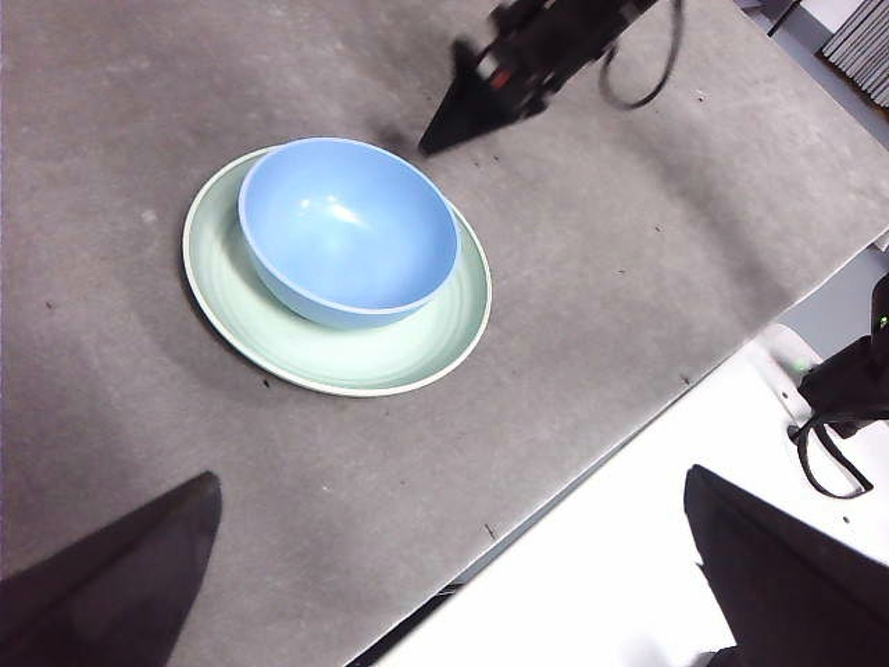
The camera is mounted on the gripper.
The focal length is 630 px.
What left-right shift would put the TCP in line with the bowl at column 347, row 224?
Left by 0.076 meters
Along the gripper's pointing direction, would the bowl at column 347, row 224 lie beyond a 0.5 meters advance?
No
